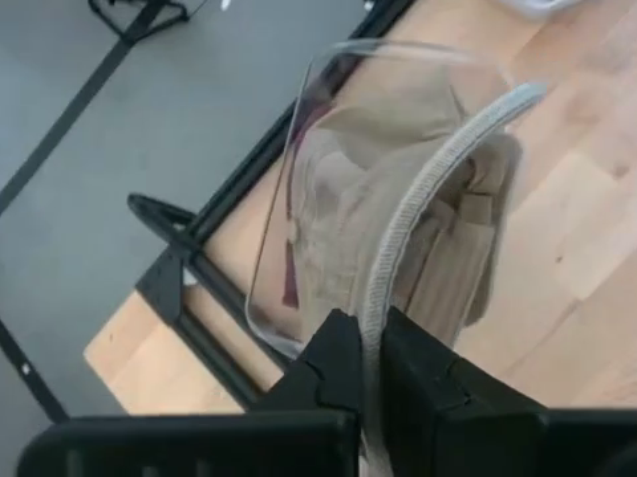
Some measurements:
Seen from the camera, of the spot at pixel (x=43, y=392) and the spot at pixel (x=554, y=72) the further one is the spot at pixel (x=43, y=392).
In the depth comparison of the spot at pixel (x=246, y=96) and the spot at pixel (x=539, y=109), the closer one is the spot at pixel (x=539, y=109).
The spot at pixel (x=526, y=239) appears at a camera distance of 39 cm.
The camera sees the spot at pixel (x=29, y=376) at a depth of 148 cm.
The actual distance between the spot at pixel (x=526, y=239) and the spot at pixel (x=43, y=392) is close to 165 cm.
